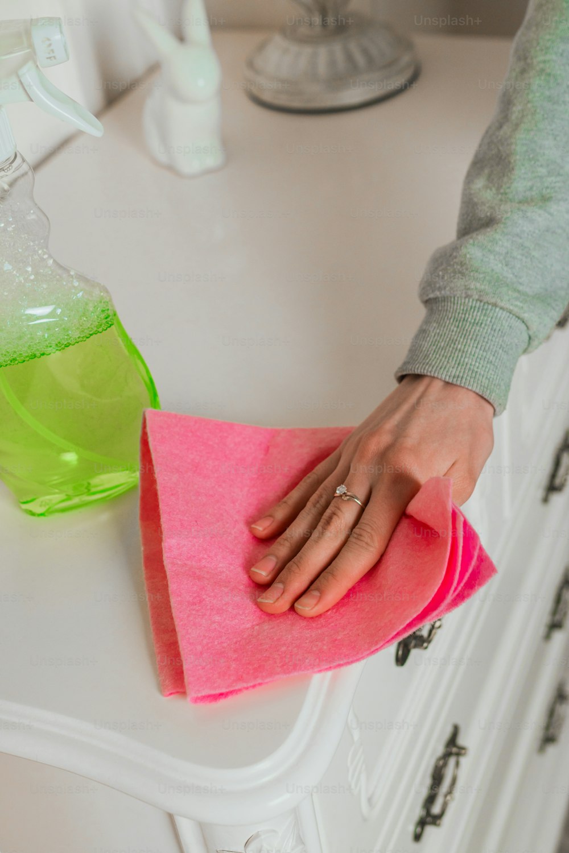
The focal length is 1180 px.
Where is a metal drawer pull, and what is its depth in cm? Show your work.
Pixel: (437, 784)
Endpoints: (420, 840), (457, 726)
Apparent size = sqrt((457 - 420)^2 + (840 - 726)^2) = 120 px
True size: about 9.3 cm
Depth = focal length * true size / apparent size = 1180 * 9.3 / 120 = 91.5 cm
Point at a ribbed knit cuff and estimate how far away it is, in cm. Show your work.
Pixel: (468, 347)
Endpoints: (415, 334), (518, 357)
Apparent size = sqrt((518 - 415)^2 + (357 - 334)^2) = 106 px
True size: about 6.9 cm
Depth = focal length * true size / apparent size = 1180 * 6.9 / 106 = 76.8 cm
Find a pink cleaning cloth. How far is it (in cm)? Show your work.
Pixel: (225, 550)
Endpoints: (143, 532), (465, 599)
Apparent size = sqrt((465 - 143)^2 + (599 - 532)^2) = 329 px
True size: about 18.0 cm
Depth = focal length * true size / apparent size = 1180 * 18.0 / 329 = 64.6 cm
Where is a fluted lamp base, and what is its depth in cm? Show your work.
Pixel: (330, 66)
Endpoints: (245, 75), (415, 56)
Apparent size = sqrt((415 - 245)^2 + (75 - 56)^2) = 171 px
True size: about 17.8 cm
Depth = focal length * true size / apparent size = 1180 * 17.8 / 171 = 122.8 cm
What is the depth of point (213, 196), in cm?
106.5
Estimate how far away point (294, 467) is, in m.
0.730
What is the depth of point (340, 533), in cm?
68.5
